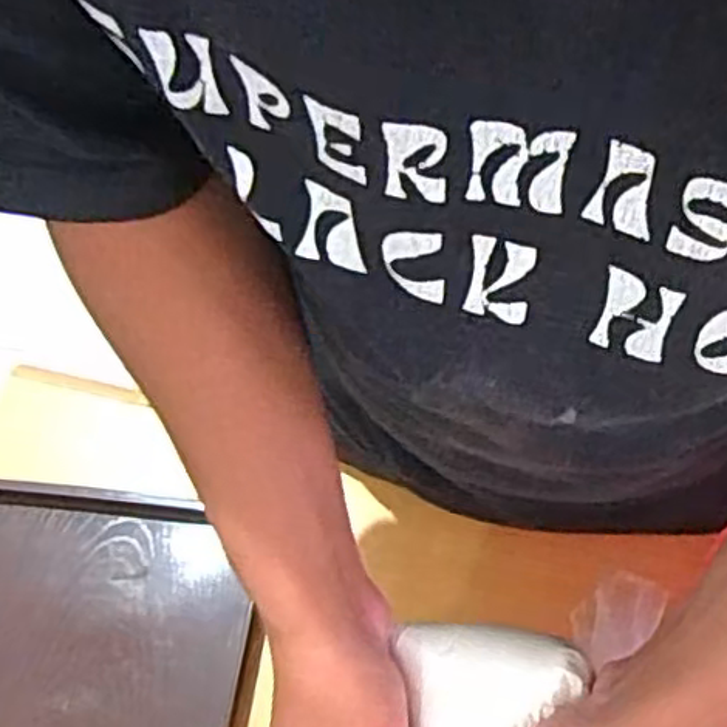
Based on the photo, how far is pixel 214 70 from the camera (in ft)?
0.896

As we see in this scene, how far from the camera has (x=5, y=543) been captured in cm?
67.2

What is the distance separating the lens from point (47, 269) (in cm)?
271.2

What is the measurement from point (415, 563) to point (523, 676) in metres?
0.234

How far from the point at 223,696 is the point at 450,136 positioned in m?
0.452

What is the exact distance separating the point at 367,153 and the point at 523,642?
0.248m

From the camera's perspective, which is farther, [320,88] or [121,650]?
[121,650]

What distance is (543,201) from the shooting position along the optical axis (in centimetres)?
26.8

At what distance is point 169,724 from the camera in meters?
0.590

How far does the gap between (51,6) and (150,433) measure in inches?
69.26

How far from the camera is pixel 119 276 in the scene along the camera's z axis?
39.5 centimetres

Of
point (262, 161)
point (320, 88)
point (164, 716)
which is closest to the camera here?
point (320, 88)

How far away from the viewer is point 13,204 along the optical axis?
40.0 cm

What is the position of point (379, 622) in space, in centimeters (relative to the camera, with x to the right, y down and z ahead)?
(0.8, 12.3, 42.1)

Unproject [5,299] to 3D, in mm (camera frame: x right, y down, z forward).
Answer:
(-956, -157, 2591)

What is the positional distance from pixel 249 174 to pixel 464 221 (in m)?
0.073

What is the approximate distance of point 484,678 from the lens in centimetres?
40.7

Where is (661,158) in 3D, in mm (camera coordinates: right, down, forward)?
(75, -50, 236)

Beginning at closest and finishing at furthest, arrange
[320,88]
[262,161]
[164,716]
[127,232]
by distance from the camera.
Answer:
[320,88] < [262,161] < [127,232] < [164,716]

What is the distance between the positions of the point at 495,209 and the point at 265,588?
0.205m

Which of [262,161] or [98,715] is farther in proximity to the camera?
[98,715]

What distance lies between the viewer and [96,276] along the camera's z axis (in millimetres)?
401

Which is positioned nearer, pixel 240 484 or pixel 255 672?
pixel 240 484
